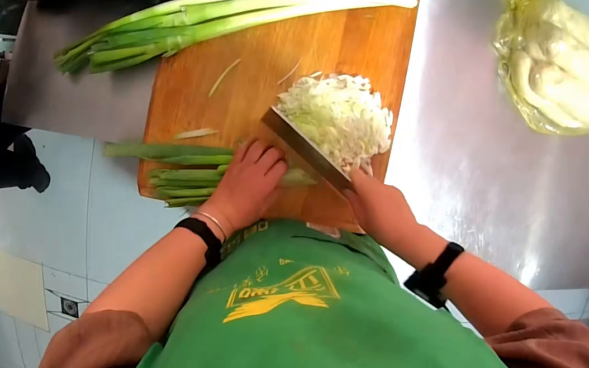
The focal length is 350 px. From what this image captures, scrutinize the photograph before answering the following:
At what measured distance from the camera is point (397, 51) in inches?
22.65

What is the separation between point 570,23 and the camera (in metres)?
0.52

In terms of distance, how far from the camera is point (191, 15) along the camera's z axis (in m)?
0.50

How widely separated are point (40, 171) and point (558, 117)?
1.81m

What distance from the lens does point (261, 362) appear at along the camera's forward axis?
0.16 meters

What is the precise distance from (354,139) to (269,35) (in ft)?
0.76

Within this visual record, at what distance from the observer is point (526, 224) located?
729 millimetres

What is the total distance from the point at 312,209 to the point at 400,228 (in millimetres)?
203

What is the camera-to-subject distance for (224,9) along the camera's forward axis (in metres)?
0.50

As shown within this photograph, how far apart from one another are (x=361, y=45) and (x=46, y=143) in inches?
53.05

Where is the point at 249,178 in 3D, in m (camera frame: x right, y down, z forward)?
(-0.067, -0.008, 0.508)

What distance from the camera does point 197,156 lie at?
1.792 ft

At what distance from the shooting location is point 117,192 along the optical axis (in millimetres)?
1305

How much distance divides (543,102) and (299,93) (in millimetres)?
557

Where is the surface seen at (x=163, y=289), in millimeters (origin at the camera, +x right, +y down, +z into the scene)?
(-142, 113, 340)

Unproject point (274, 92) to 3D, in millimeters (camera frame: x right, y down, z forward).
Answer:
(-35, -154, 565)

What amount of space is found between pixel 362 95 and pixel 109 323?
0.50m

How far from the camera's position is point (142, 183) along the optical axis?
0.55 m
